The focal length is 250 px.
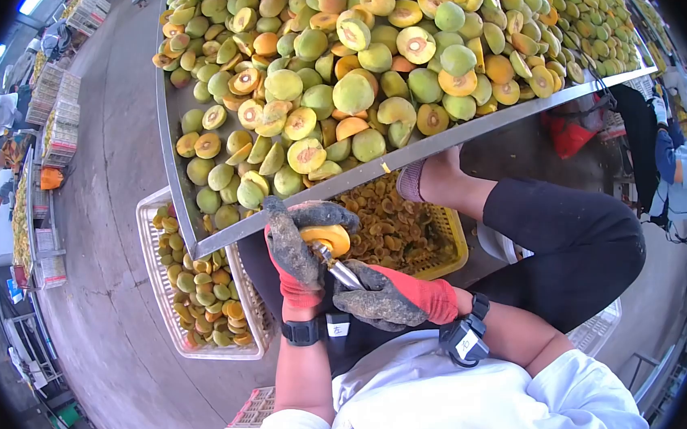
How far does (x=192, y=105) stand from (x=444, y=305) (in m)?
0.622

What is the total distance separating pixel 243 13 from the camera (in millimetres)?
349

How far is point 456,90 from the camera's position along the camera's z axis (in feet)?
1.056

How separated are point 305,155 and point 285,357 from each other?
286 millimetres

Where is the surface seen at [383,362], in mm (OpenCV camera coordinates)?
(61, 222, 323)

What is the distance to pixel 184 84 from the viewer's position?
1.480ft

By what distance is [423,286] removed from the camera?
270 millimetres

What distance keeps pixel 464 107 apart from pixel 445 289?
0.919 feet

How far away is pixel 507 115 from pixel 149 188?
1.329m

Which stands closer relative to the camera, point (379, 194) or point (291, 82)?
point (291, 82)

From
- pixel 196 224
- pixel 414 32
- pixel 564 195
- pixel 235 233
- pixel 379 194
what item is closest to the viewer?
pixel 564 195

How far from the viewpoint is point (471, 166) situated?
77.5cm

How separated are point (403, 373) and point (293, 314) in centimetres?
17.2

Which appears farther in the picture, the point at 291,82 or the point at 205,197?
the point at 205,197

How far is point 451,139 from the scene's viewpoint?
346 mm

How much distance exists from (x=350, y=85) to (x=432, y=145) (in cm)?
14.9

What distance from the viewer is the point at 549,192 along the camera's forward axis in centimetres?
26.5

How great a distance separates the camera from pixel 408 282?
0.898 feet

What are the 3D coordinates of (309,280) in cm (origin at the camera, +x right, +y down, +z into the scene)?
(-4.0, 7.8, 28.4)

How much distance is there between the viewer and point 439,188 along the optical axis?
0.430 m

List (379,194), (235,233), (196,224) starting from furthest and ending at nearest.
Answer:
(379,194), (196,224), (235,233)

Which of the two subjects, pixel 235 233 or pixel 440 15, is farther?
pixel 235 233

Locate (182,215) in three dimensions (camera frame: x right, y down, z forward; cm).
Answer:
(-29.6, 0.1, 39.0)
